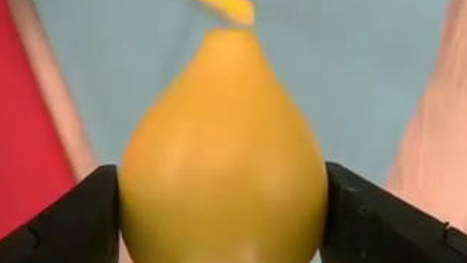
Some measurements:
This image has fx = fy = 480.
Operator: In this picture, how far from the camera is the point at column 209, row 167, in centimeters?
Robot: approx. 8.9 cm
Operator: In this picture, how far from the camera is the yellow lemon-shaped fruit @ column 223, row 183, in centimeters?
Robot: approx. 8.9 cm
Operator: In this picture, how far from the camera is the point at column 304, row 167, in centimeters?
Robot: approx. 9.5 cm
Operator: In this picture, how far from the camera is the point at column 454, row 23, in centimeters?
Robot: approx. 25.3 cm
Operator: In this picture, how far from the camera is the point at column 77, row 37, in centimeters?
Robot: approx. 22.1 cm
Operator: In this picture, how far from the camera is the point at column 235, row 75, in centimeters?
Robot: approx. 9.6 cm
